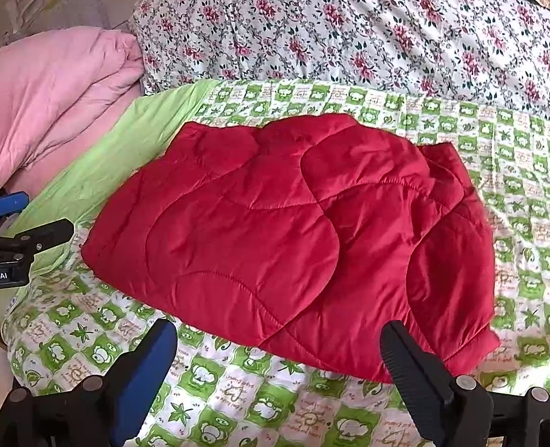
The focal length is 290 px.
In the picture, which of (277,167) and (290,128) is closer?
(277,167)

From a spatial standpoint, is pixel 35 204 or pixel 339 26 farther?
pixel 35 204

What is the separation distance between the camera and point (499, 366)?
18.5 centimetres

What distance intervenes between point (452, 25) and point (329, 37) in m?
0.26

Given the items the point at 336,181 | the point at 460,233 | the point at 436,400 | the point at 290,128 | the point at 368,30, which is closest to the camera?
the point at 436,400

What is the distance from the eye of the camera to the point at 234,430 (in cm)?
23.0

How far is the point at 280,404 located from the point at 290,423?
0.02 m

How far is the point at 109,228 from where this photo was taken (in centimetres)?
34.4

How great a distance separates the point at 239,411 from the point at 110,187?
52.8cm

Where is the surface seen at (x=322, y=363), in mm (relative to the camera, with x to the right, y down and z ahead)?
(39, 115, 221)

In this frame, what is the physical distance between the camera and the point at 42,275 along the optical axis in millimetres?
390

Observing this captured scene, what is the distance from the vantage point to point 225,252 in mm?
262

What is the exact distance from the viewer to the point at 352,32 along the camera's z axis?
491mm

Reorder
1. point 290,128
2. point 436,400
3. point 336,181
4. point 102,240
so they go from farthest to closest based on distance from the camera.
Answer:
point 290,128
point 102,240
point 336,181
point 436,400

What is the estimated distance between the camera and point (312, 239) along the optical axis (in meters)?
0.26

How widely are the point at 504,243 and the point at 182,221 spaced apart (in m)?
0.39

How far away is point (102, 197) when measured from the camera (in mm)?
548

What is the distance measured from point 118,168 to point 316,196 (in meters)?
0.53

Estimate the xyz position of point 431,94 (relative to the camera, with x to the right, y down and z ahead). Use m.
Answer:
(0.333, -0.280, 0.521)

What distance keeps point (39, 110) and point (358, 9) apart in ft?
2.41

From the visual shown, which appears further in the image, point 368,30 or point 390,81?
point 390,81

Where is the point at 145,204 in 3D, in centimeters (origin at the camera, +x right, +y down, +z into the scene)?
(-16.0, -2.6, 34.0)

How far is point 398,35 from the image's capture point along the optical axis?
0.45 metres
